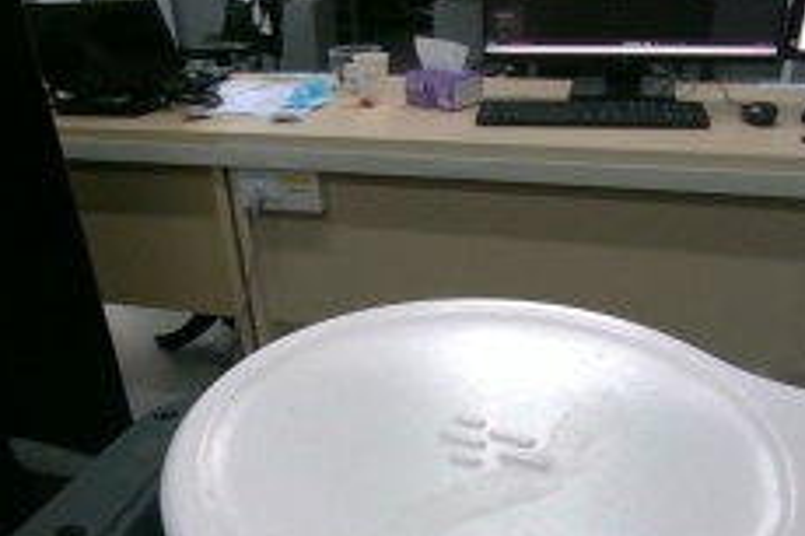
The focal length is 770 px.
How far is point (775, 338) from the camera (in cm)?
141.5
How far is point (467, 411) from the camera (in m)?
0.079
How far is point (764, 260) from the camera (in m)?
1.342
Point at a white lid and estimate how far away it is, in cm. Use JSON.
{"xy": [481, 481], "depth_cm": 7.0}
